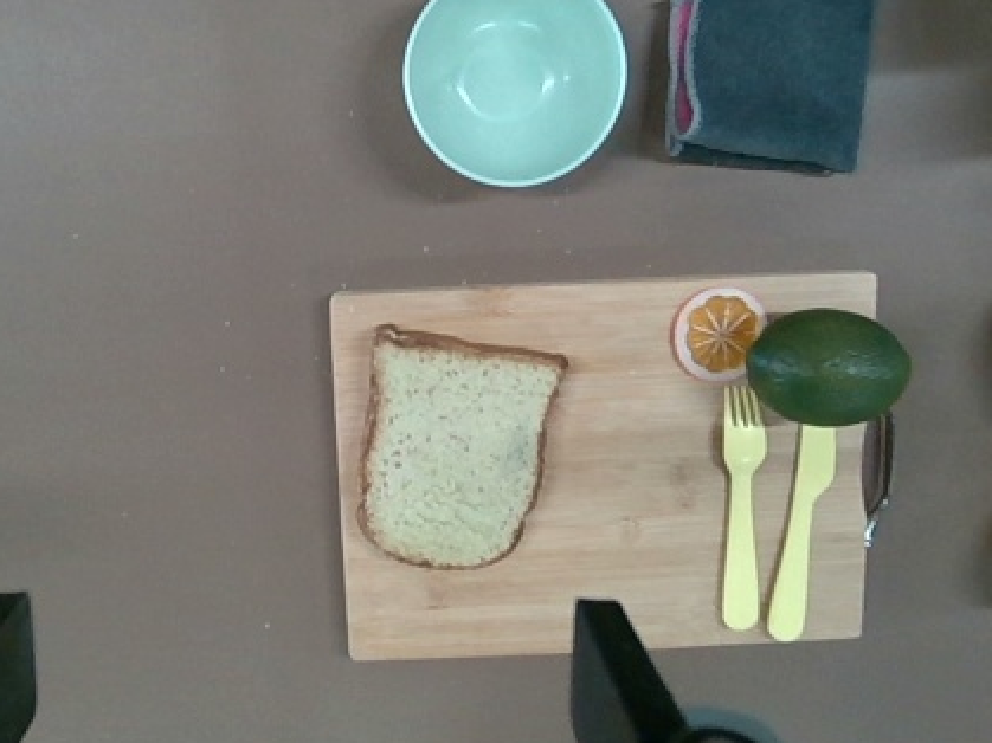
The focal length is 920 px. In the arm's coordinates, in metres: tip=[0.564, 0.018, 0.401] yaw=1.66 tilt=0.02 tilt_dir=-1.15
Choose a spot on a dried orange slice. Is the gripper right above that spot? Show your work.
Dried orange slice: at (723, 320)
Spot straight below the gripper: (361, 307)
Offset right in the image: about 0.216 m
Offset up in the image: about -0.009 m
Image right, in the arm's axes = (cos(yaw), sin(yaw)) = (cos(1.66), sin(1.66)) = (-0.089, 0.996)
Image up, in the arm's axes = (-sin(yaw), cos(yaw)) = (-0.996, -0.089)
Move = offset right * image right + offset up * image up = 0.216 * (-0.089, 0.996) + (-0.009) * (-0.996, -0.089) = (-0.010, 0.216) m
Target = tip + move = (0.564, 0.018) + (-0.010, 0.216) = (0.554, 0.234) m
Length of the move = sqrt((-0.010)^2 + 0.216^2) = 0.216 m
Lined up (within 0.02 m)? 0.216 >= 0.02, so no
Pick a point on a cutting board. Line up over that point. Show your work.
Cutting board: at (628, 519)
Spot straight below the gripper: (361, 307)
Offset right in the image: about 0.165 m
Offset up in the image: about -0.136 m
Image right, in the arm's axes = (cos(yaw), sin(yaw)) = (cos(1.66), sin(1.66)) = (-0.089, 0.996)
Image up, in the arm's axes = (-sin(yaw), cos(yaw)) = (-0.996, -0.089)
Move = offset right * image right + offset up * image up = 0.165 * (-0.089, 0.996) + (-0.136) * (-0.996, -0.089) = (0.121, 0.176) m
Target = tip + move = (0.564, 0.018) + (0.121, 0.176) = (0.685, 0.194) m
Length of the move = sqrt(0.121^2 + 0.176^2) = 0.214 m
Lined up already (within 0.02 m)? 0.214 >= 0.02, so no
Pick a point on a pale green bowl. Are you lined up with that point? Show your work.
Pale green bowl: at (517, 46)
Spot straight below the gripper: (361, 307)
Offset right in the image: about 0.092 m
Offset up in the image: about 0.152 m
Image right, in the arm's axes = (cos(yaw), sin(yaw)) = (cos(1.66), sin(1.66)) = (-0.089, 0.996)
Image up, in the arm's axes = (-sin(yaw), cos(yaw)) = (-0.996, -0.089)
Move = offset right * image right + offset up * image up = 0.092 * (-0.089, 0.996) + 0.152 * (-0.996, -0.089) = (-0.160, 0.078) m
Target = tip + move = (0.564, 0.018) + (-0.160, 0.078) = (0.404, 0.096) m
Length of the move = sqrt((-0.160)^2 + 0.078^2) = 0.178 m
Lined up (within 0.02 m)? 0.178 >= 0.02, so no
